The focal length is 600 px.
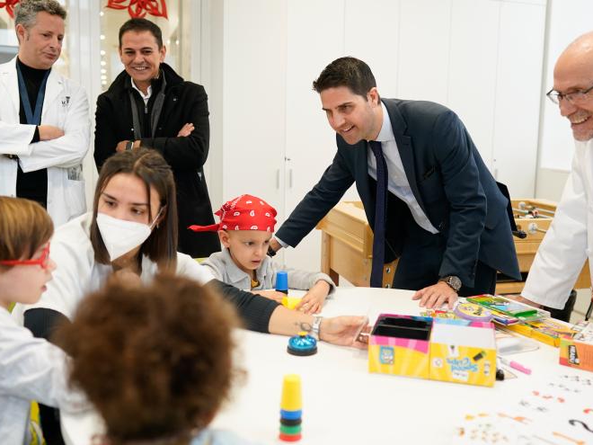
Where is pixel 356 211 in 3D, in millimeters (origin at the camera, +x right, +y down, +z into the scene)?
(332, -60, 3372)

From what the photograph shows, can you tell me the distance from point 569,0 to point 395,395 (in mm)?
5000

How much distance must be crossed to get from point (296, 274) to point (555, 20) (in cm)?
422

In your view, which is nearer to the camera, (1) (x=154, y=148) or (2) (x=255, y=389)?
(2) (x=255, y=389)

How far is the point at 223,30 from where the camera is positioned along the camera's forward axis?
416 centimetres

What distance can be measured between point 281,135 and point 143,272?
2882 millimetres

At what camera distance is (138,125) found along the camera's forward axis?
9.04 ft

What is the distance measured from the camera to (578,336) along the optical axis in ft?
4.96

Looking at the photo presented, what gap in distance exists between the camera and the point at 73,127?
2.68 m

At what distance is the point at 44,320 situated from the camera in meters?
1.32

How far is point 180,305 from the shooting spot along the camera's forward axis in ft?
2.37

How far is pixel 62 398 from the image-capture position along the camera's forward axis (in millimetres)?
1085

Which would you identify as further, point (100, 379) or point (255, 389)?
point (255, 389)

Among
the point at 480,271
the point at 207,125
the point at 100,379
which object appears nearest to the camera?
the point at 100,379

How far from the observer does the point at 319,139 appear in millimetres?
4559

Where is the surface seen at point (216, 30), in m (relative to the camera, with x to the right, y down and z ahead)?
(-0.58, -1.39, 4.30)

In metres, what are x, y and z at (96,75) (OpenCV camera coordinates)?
(-1.43, -1.05, 4.19)

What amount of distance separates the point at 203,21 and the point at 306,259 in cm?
196

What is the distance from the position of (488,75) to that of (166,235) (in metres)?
4.09

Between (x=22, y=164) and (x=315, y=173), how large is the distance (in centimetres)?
247

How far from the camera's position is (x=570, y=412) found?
1.22m

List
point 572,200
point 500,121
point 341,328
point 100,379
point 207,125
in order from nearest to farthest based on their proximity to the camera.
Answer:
point 100,379 < point 341,328 < point 572,200 < point 207,125 < point 500,121

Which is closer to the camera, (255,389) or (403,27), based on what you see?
(255,389)
